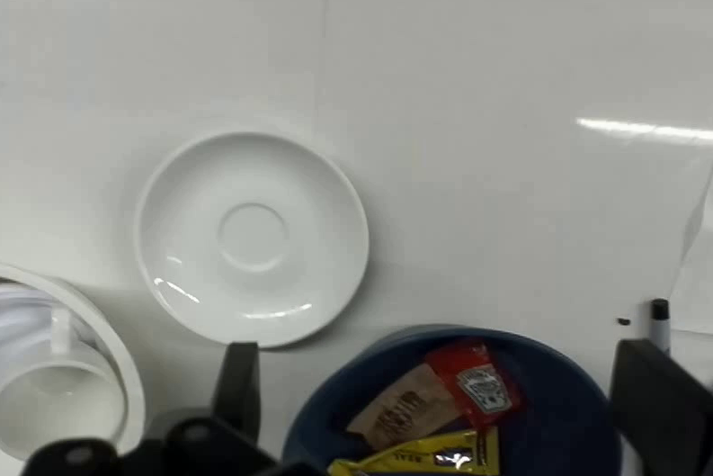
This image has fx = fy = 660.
**Question:** Grasp planning: width of the red sachet at (480, 384) in centimetres?
**Answer:** 3.0cm

**Question:** How far is the red sachet at (480, 384) from the white plate at (249, 218) in centimetres?
**Answer:** 15.8cm

